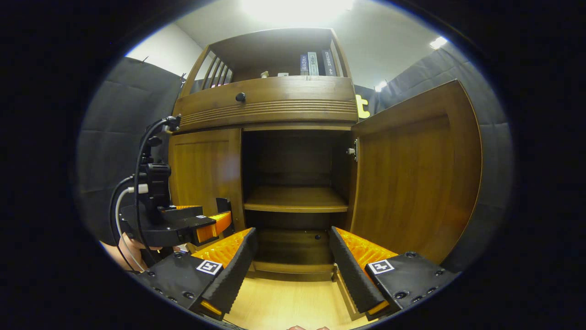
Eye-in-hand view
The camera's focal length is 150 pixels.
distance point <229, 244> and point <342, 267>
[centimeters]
10.0 cm.

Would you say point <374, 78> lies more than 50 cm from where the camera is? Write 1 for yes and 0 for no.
1

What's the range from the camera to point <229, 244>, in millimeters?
104 mm.

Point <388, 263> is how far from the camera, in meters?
0.059 m.

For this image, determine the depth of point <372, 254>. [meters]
0.081 m.

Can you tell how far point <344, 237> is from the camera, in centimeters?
11.9 cm.

